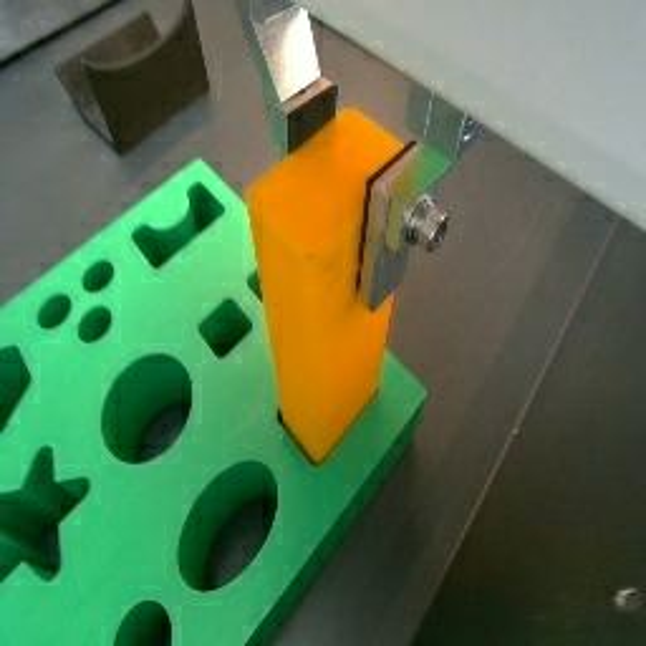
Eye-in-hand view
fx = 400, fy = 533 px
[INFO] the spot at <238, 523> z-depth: 24.7 cm
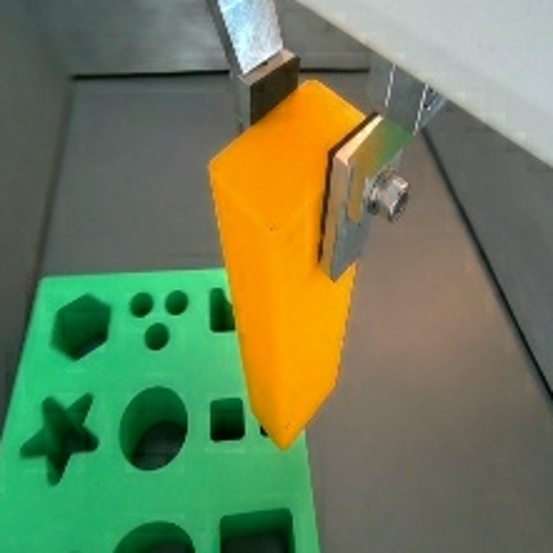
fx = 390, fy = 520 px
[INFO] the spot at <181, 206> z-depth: 49.6 cm
